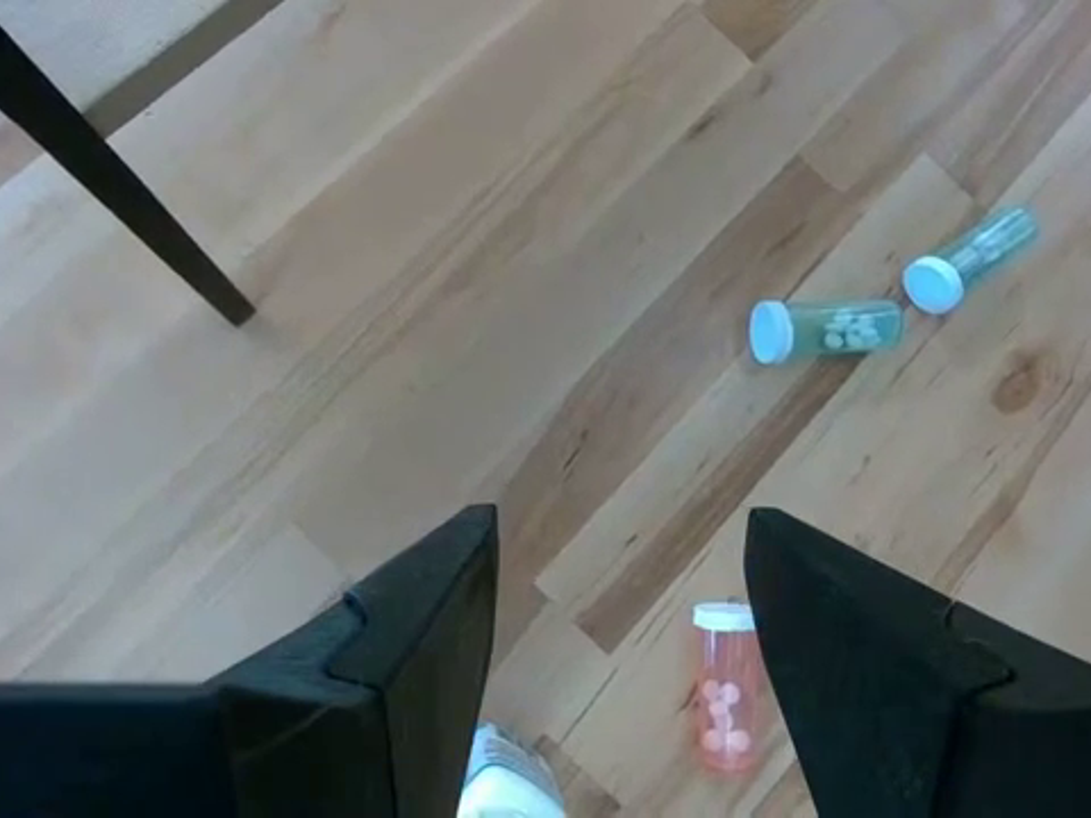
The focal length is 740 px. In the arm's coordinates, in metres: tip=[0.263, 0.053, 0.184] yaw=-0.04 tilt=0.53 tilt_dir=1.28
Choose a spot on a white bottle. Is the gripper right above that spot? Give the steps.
White bottle: pixel (505, 775)
Spot straight below the gripper: (525, 540)
Error right in the picture ≈ -0.011 m
Error up in the picture ≈ -0.075 m
Picture right, in the arm's axes = (cos(yaw), sin(yaw)) = (cos(-0.04), sin(-0.04)) = (0.999, -0.040)
Picture up, in the arm's axes = (-sin(yaw), cos(yaw)) = (0.040, 0.999)
Move = error right × picture right + error up × picture up = -0.011 × (0.999, -0.040) + (-0.075) × (0.040, 0.999) = (-0.014, -0.074) m
Target = tip + move = (0.263, 0.053) + (-0.014, -0.074) = (0.249, -0.021) m
Length of the move = √((-0.014)² + (-0.074)²) = 0.075 m
Lined up (within 0.02 m)? 0.075 ≥ 0.02, so no
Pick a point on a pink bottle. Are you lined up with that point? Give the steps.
Pink bottle: pixel (728, 682)
Spot straight below the gripper: (525, 540)
Error right in the picture ≈ 0.083 m
Error up in the picture ≈ -0.058 m
Picture right, in the arm's axes = (cos(yaw), sin(yaw)) = (cos(-0.04), sin(-0.04)) = (0.999, -0.040)
Picture up, in the arm's axes = (-sin(yaw), cos(yaw)) = (0.040, 0.999)
Move = error right × picture right + error up × picture up = 0.083 × (0.999, -0.040) + (-0.058) × (0.040, 0.999) = (0.081, -0.061) m
Target = tip + move = (0.263, 0.053) + (0.081, -0.061) = (0.344, -0.008) m
Length of the move = √(0.081² + (-0.061)²) = 0.101 m
Lined up (within 0.02 m)? 0.101 ≥ 0.02, so no
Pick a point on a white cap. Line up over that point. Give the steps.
White cap: pixel (930, 276)
Spot straight below the gripper: (525, 540)
Error right in the picture ≈ 0.178 m
Error up in the picture ≈ 0.117 m
Picture right, in the arm's axes = (cos(yaw), sin(yaw)) = (cos(-0.04), sin(-0.04)) = (0.999, -0.040)
Picture up, in the arm's axes = (-sin(yaw), cos(yaw)) = (0.040, 0.999)
Move = error right × picture right + error up × picture up = 0.178 × (0.999, -0.040) + 0.117 × (0.040, 0.999) = (0.183, 0.110) m
Target = tip + move = (0.263, 0.053) + (0.183, 0.110) = (0.446, 0.163) m
Length of the move = √(0.183² + 0.110²) = 0.214 m
Lined up already (within 0.02 m)? 0.214 ≥ 0.02, so no
